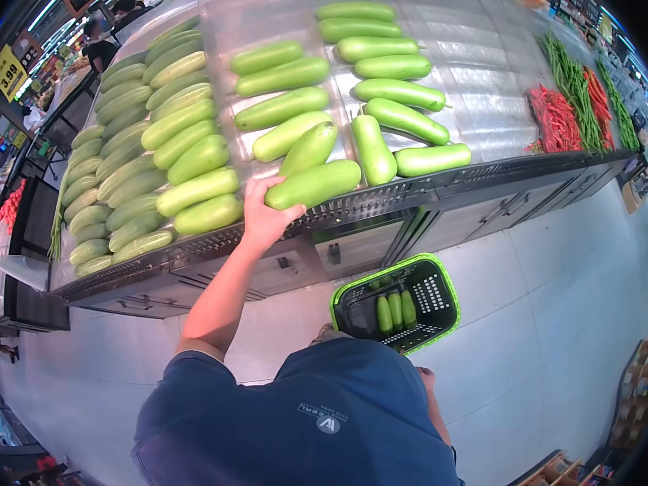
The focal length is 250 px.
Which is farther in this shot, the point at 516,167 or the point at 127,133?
the point at 516,167

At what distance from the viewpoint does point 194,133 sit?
0.51 metres

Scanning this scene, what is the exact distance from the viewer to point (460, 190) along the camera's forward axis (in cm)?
66.2

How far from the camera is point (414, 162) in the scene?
54.4cm

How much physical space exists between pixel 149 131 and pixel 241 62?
307 mm

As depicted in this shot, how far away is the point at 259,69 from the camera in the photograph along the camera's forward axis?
480 mm

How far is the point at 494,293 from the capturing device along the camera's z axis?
1.40 metres

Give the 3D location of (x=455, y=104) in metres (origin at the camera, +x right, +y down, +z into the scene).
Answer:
(0.380, -0.394, 0.554)

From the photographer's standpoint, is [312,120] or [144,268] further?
[144,268]

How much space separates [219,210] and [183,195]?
0.11m

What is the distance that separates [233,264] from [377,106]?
46.9cm

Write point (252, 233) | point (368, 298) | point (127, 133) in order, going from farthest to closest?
point (368, 298) > point (127, 133) > point (252, 233)

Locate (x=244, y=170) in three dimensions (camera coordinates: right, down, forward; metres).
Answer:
(-0.198, -0.182, 0.578)

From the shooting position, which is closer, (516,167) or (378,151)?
(378,151)

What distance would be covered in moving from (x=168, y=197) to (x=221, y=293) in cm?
32.3

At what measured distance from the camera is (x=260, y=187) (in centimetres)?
39.8

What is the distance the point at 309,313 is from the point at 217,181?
110.9cm

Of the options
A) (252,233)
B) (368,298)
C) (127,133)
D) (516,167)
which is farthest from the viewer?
(368,298)

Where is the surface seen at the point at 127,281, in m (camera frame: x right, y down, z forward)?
(-0.701, 0.136, 0.671)

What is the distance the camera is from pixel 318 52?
54.3cm

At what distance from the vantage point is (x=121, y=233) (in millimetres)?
538

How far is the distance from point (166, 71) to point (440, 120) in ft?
2.60

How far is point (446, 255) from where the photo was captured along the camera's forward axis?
4.798ft
